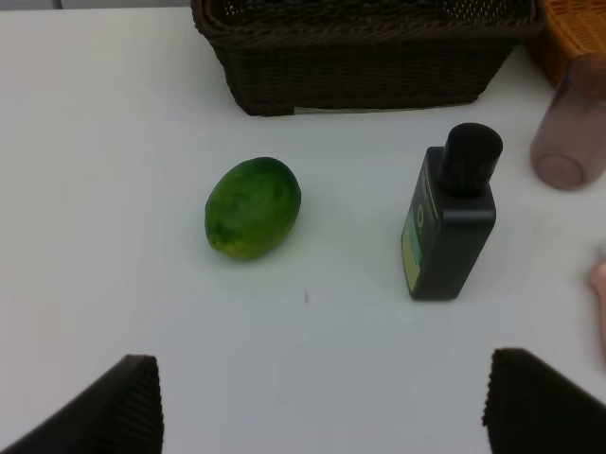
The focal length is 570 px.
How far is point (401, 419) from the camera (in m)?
0.379
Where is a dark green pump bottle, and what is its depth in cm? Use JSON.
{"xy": [454, 216], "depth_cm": 34.4}
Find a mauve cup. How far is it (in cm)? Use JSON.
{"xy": [570, 126], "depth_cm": 45.4}
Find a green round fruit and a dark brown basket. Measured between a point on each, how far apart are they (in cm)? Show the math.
Green round fruit: pixel (253, 207), depth ≈ 39.2 cm
Dark brown basket: pixel (360, 57), depth ≈ 47.2 cm
Offset across the image ≈ 15.0 cm
Depth offset = 47.2 - 39.2 = 8.0 cm
Straight-line distance = √(offset across the image² + depth offset²) = √(15.0² + 8.0²) = 17.0 cm
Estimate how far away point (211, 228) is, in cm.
39.6
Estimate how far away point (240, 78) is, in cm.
47.7
